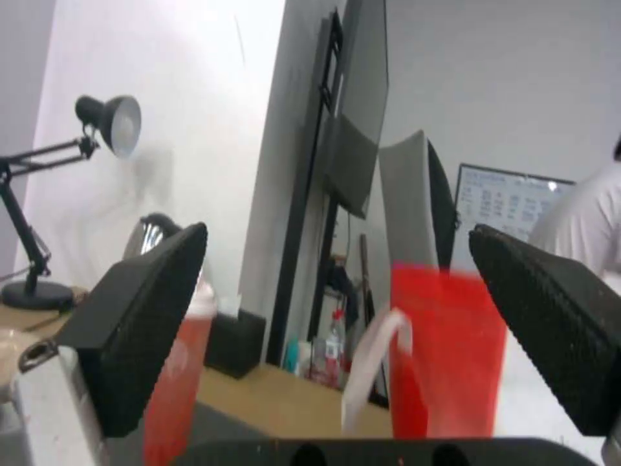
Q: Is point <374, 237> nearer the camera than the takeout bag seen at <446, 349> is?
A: no
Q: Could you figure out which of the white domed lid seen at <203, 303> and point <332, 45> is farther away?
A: point <332, 45>
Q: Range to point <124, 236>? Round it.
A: about 101 centimeters
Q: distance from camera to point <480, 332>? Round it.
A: about 22 centimeters
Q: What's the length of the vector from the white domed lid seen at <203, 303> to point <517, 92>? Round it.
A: about 294 centimeters
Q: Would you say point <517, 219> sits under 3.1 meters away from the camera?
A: yes
